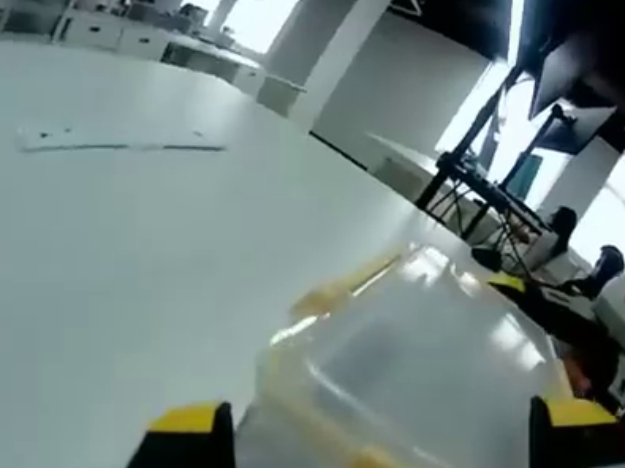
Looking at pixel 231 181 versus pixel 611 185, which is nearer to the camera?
pixel 231 181

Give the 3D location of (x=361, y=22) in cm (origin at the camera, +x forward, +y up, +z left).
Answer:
(390.1, 290.7, -53.7)

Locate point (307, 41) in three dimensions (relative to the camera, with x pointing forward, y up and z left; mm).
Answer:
(3880, 2511, 164)

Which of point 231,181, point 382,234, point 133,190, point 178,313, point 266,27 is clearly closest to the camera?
point 178,313

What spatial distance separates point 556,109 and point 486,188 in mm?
1085

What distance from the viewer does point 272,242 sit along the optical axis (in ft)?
1.007

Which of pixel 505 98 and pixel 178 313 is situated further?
pixel 505 98

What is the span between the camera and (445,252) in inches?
22.19

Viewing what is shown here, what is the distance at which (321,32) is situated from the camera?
3.773 m

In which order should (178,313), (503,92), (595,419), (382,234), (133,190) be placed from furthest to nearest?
(503,92), (382,234), (133,190), (178,313), (595,419)

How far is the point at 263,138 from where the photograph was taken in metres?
0.620

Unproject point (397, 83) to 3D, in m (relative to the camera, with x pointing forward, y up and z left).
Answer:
(4.540, 2.287, -1.196)

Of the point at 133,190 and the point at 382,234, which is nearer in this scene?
the point at 133,190

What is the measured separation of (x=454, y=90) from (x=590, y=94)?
1.982 meters

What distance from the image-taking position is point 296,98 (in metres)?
3.942

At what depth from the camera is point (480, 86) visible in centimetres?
401.5

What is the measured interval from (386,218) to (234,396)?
45.2cm

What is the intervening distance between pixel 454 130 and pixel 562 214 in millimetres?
2577

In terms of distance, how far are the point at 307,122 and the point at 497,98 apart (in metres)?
4.014

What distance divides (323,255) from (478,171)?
0.660 metres

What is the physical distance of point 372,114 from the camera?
4.753 m

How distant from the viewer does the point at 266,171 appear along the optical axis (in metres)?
0.464

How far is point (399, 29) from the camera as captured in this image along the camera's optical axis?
14.572 ft
